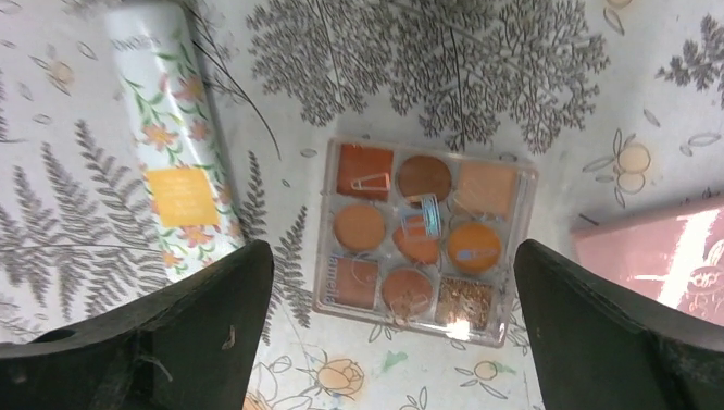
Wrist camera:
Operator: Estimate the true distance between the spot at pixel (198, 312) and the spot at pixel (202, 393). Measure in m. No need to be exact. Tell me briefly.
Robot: Best guess: 0.02 m.
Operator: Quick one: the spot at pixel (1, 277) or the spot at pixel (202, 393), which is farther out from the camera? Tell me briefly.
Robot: The spot at pixel (1, 277) is more distant.
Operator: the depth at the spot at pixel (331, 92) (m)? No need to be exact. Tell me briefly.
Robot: 0.17 m from the camera.
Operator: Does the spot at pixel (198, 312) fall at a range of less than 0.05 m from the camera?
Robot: no
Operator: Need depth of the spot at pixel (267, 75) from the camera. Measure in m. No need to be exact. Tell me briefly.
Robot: Looks like 0.17 m.
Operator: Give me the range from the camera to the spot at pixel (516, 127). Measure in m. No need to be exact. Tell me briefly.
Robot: The depth is 0.15 m.
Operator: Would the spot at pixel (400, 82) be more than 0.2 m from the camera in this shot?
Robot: no
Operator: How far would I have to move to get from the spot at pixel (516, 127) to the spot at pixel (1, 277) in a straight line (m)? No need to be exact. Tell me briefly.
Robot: Straight line: 0.23 m.
